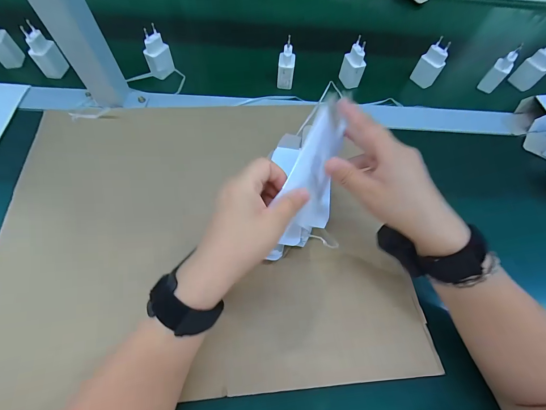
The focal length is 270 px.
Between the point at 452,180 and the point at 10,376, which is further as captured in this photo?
the point at 452,180

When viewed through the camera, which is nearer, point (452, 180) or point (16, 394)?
point (16, 394)

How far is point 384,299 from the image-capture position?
12.23 inches

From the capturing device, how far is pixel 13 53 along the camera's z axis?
0.474 meters

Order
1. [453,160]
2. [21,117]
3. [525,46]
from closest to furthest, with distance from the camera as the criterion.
[21,117], [453,160], [525,46]

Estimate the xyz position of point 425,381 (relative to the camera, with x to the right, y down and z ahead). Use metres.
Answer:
(0.154, 0.178, 0.270)

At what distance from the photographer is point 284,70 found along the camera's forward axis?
18.17 inches

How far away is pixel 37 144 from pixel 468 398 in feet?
1.953

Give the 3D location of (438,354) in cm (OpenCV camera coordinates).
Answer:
(17.1, 15.5, 27.8)

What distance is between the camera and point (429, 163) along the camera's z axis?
0.604 meters

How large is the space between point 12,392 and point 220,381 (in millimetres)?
210

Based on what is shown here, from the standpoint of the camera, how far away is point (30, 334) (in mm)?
296

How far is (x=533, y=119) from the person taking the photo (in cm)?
45.2

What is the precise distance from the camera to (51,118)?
39.9cm

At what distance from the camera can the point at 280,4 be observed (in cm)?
74.5

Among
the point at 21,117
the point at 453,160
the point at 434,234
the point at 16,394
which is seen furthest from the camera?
the point at 453,160

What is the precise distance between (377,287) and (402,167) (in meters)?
0.160

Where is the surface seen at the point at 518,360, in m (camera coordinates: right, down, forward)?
(0.219, 0.139, 0.238)

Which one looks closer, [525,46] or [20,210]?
[20,210]

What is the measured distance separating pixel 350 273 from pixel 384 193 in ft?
0.454

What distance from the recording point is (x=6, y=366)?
273mm

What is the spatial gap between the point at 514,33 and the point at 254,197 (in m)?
1.140

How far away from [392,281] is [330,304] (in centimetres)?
7.9
